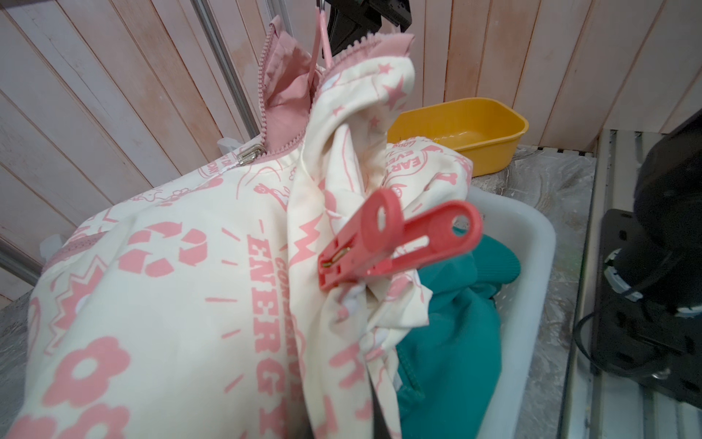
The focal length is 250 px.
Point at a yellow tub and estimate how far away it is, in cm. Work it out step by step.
Position in the image: (474, 125)
Edges: (414, 109), (515, 150)
Span in the image = √((515 − 414)² + (150 − 109)²) = 109 px
Actual span ≈ 18.9 cm
Distance = focal length × actual span / span in the image = 250 × 18.9 / 109 = 43.3 cm
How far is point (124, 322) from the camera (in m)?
0.070
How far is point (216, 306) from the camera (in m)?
0.084
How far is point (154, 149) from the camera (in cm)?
53.8
